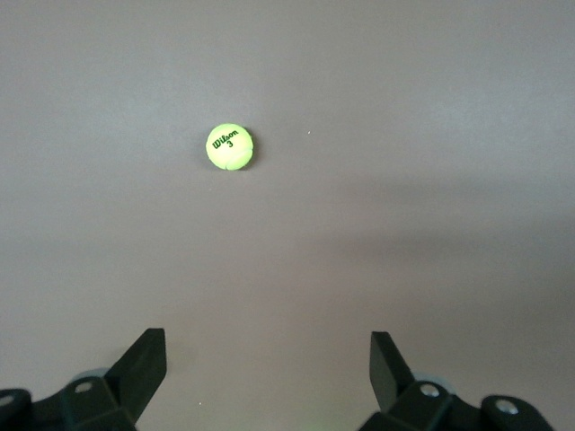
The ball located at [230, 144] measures 2.7 in across.
